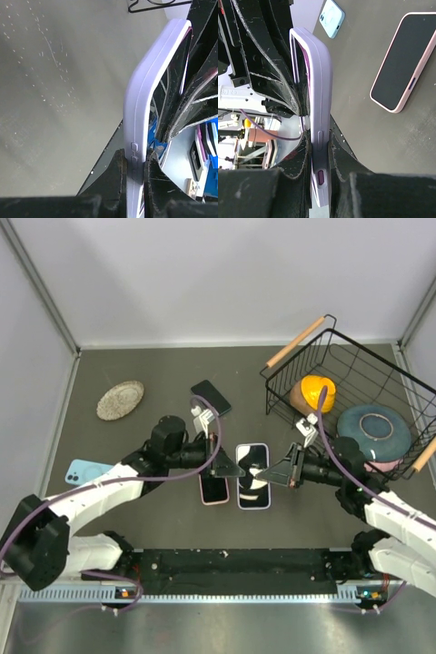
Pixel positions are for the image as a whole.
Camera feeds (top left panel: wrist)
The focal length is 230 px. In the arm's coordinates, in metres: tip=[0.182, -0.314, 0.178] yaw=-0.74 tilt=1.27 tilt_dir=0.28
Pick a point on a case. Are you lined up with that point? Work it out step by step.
Case: at (140, 86)
Where the gripper would land if it went straight down: (1, 152)
Offset right in the image ~ -0.046 m, ignoring height (the point only appears right of the landing spot because of the viewpoint)
Offset up in the image ~ 0.033 m
Image right, in the arm's axes = (cos(yaw), sin(yaw)) = (cos(-0.74), sin(-0.74)) = (0.738, -0.674)
Image up, in the arm's axes = (-sin(yaw), cos(yaw)) = (0.674, 0.738)
Move = offset right * image right + offset up * image up = -0.046 * (0.738, -0.674) + 0.033 * (0.674, 0.738) = (-0.012, 0.055) m
New position = tip + move = (0.182, -0.314) + (-0.012, 0.055) = (0.170, -0.259) m
Length of the move = sqrt((-0.012)**2 + 0.055**2) = 0.056 m
Lined up (within 0.02 m)? 0.056 >= 0.02, so no
